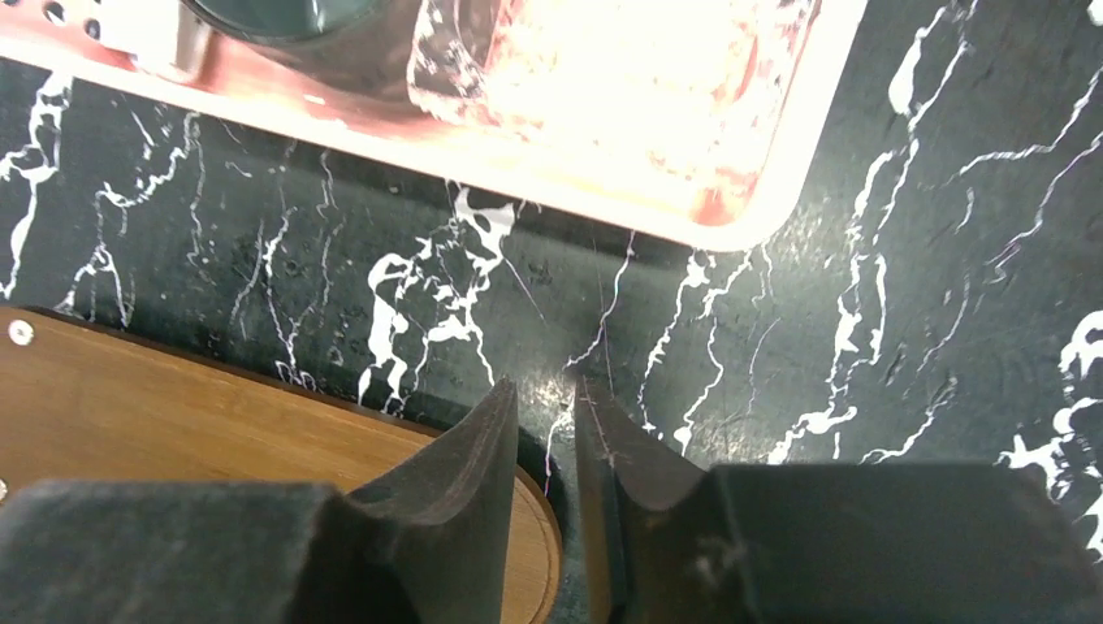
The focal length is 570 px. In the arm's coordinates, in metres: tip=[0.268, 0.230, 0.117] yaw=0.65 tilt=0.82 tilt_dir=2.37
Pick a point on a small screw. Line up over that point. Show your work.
Small screw: pixel (21, 332)
Spot straight below the gripper: (567, 343)
Offset right in the picture: about -0.245 m
Offset up in the picture: about 0.007 m
Picture right, in the arm's axes = (cos(yaw), sin(yaw)) = (cos(0.65), sin(0.65)) = (0.796, 0.605)
Picture up, in the arm's axes = (-sin(yaw), cos(yaw)) = (-0.605, 0.796)
Move = offset right * picture right + offset up * picture up = -0.245 * (0.796, 0.605) + 0.007 * (-0.605, 0.796) = (-0.199, -0.143) m
Goal = tip + move = (0.268, 0.230) + (-0.199, -0.143) = (0.069, 0.087) m
Length of the move = sqrt((-0.199)^2 + (-0.143)^2) = 0.245 m
Lined up before moving (within 0.02 m)? 0.245 >= 0.02, so no
